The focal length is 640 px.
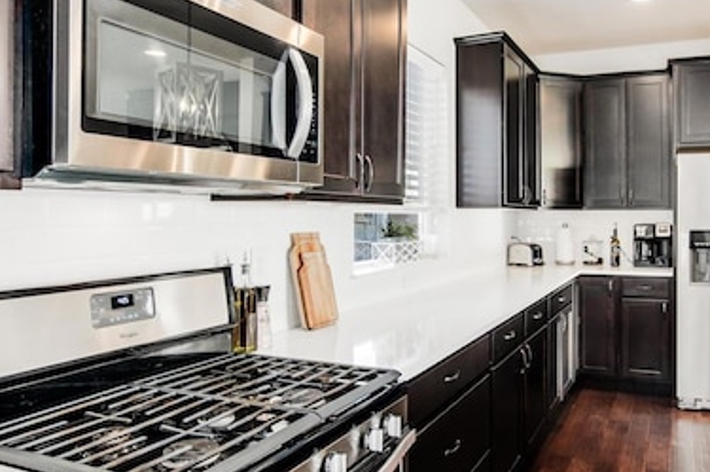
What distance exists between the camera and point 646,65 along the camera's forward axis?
5.07m

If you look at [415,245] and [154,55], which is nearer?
[154,55]

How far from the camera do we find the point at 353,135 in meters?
2.15

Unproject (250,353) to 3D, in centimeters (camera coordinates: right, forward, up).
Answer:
(-30, 198, -35)

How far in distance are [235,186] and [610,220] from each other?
14.1ft

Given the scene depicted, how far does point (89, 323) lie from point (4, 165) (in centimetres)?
56

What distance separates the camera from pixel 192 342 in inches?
71.5

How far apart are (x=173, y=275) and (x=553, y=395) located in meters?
2.75

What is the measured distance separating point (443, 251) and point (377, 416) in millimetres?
2313

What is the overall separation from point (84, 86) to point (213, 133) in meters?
0.32

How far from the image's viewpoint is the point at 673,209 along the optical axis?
468 cm

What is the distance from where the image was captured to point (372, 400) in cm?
157

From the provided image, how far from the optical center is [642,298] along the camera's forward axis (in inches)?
181

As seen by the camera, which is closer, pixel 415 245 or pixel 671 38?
pixel 415 245

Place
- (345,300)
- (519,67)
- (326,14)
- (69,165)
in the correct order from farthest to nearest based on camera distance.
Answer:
1. (519,67)
2. (345,300)
3. (326,14)
4. (69,165)

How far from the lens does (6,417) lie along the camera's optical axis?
1.35 meters

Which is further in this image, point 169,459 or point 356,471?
point 356,471

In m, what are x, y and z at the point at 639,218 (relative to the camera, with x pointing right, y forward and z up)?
(2.35, 5.11, 0.14)

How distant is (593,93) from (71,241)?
4.42 m

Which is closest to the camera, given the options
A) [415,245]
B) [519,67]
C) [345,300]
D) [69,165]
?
[69,165]

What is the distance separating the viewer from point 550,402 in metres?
3.69

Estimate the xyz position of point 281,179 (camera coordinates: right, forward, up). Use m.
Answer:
(-0.18, 1.61, 0.14)

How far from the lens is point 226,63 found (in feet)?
4.75
